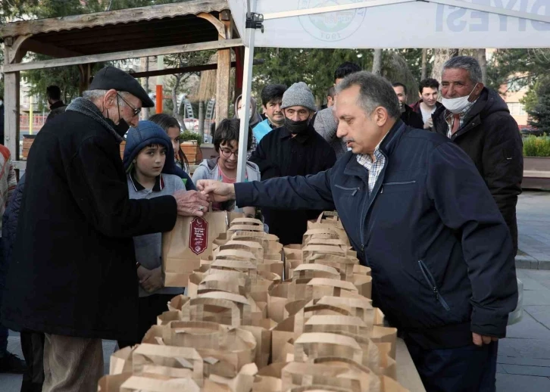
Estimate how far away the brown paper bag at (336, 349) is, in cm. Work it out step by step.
Edge pixels: (293, 343), (379, 356)
True size ≈ 22.1 cm
Apparent size = √((379 - 293)² + (356 - 343)²) = 87 px
Focal length ≈ 660 px
Depth = focal length × true size / apparent size = 660 × 22.1 / 87 = 167.7 cm
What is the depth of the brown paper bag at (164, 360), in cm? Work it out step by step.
Edge pixels: (131, 354), (203, 368)
True size ≈ 17.2 cm
Apparent size = √((203 - 131)² + (368 - 354)²) = 73 px
Depth = focal length × true size / apparent size = 660 × 17.2 / 73 = 155.5 cm
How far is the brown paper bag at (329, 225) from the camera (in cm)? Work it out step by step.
Edge pixels: (307, 226), (349, 242)
True size ≈ 22.1 cm
Apparent size = √((349 - 307)² + (242 - 226)²) = 45 px
Depth = focal length × true size / apparent size = 660 × 22.1 / 45 = 324.1 cm
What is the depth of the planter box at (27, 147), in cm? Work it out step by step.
Edge pixels: (33, 134), (23, 159)
True size ≈ 42.2 cm
Apparent size = √((33 - 23)² + (159 - 134)²) = 27 px
Depth = focal length × true size / apparent size = 660 × 42.2 / 27 = 1031.6 cm
